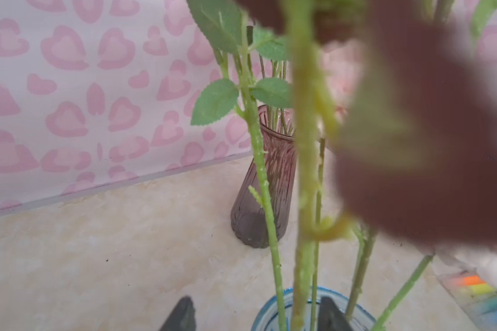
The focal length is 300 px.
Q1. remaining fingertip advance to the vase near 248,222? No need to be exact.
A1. 33 centimeters

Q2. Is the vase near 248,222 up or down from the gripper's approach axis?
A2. down

